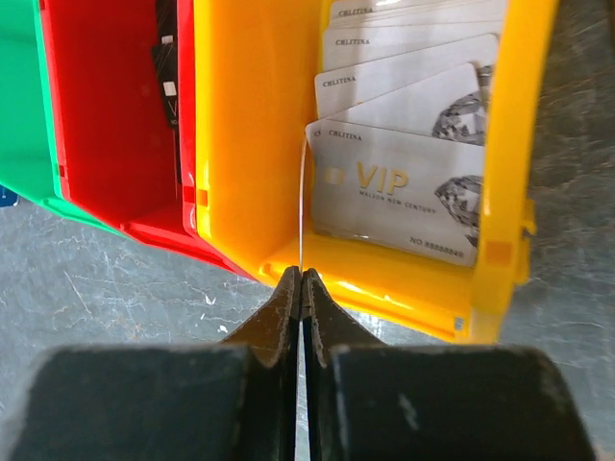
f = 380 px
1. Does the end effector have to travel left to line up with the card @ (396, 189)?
no
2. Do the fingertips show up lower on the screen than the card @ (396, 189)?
yes
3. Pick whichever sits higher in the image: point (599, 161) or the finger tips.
point (599, 161)
